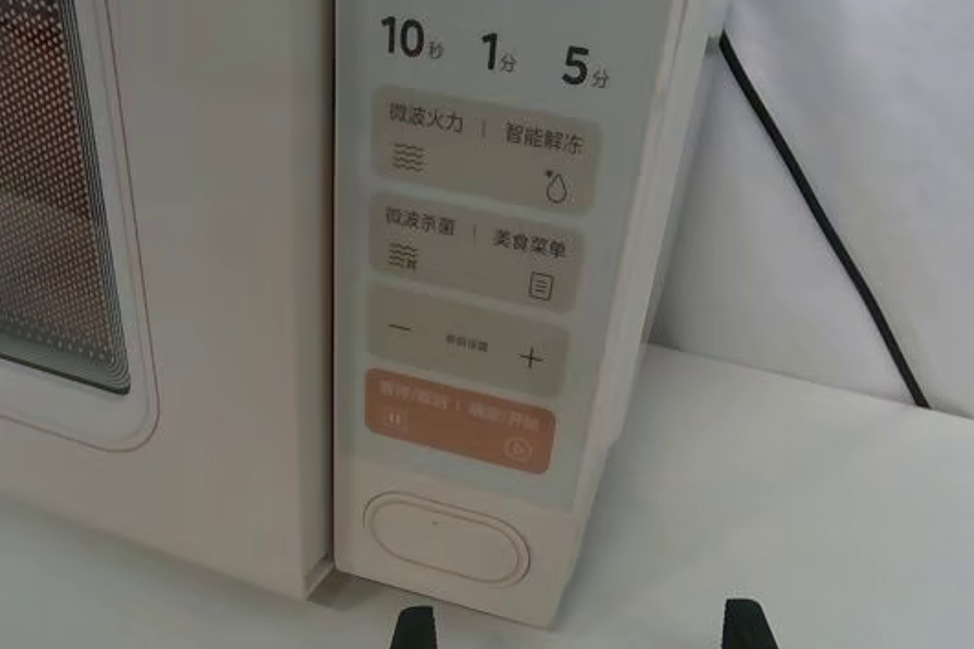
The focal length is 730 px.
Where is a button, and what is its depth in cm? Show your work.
Location: (475, 547)
Edges: (366, 516), (528, 562)
Apparent span = √((528 − 366)² + (562 − 516)²) = 168 px
Actual span ≈ 5.7 cm
Depth = focal length × actual span ÷ apparent span = 730 × 5.7 ÷ 168 = 24.8 cm
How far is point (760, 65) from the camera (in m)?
0.418
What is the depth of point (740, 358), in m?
0.507
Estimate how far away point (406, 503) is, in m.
0.237
